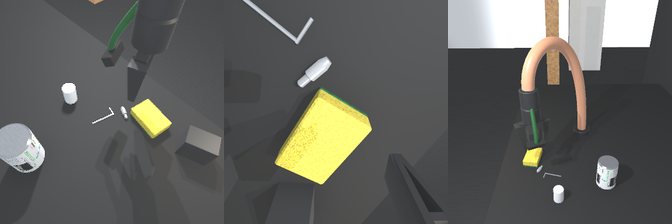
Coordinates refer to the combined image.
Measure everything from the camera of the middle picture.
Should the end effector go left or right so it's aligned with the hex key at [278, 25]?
The hex key at [278, 25] lies to the gripper's left.
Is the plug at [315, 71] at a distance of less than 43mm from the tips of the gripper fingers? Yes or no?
no
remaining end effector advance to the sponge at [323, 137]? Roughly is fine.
Only counting the approach direction, the sponge at [323, 137] is forward of the fingertip plane by 0.08m.
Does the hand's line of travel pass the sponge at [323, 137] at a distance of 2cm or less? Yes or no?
no
